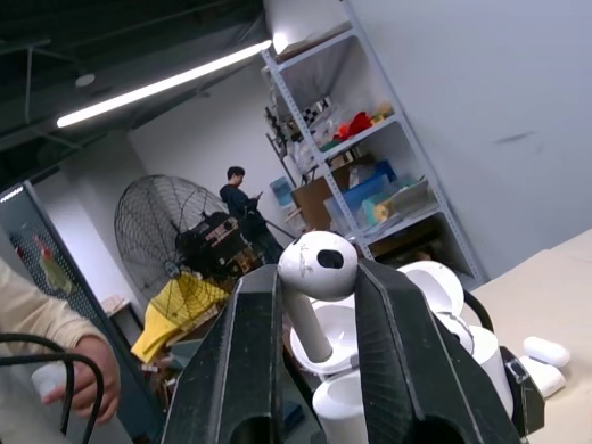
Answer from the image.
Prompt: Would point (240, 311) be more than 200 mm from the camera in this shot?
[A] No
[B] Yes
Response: [A]

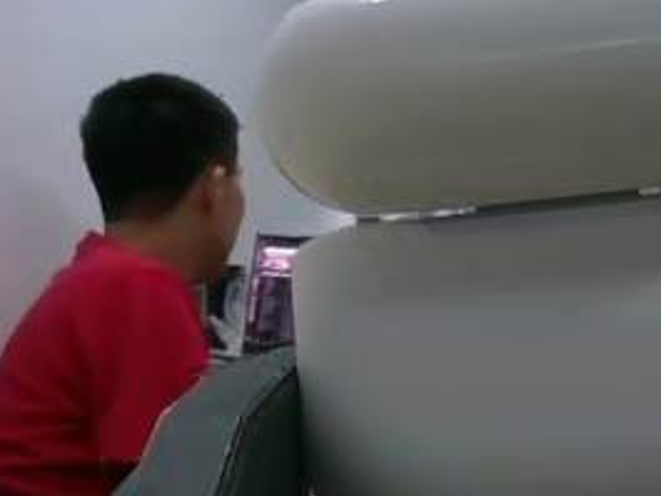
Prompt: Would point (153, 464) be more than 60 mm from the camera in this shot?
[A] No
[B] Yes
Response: [B]

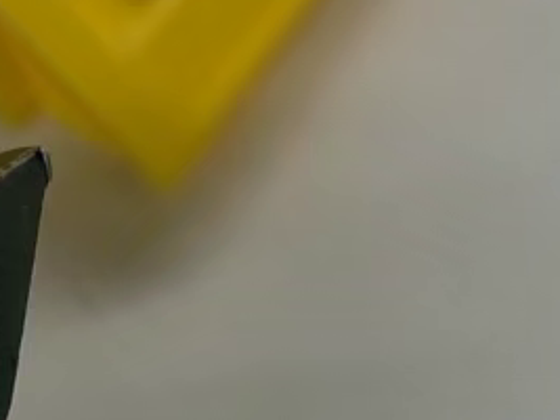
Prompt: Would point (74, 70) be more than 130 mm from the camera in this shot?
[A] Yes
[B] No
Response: [A]

